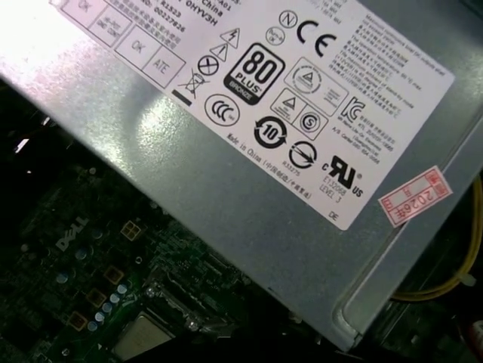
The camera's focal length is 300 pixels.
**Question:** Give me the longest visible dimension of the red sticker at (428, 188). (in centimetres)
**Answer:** 1.5 cm

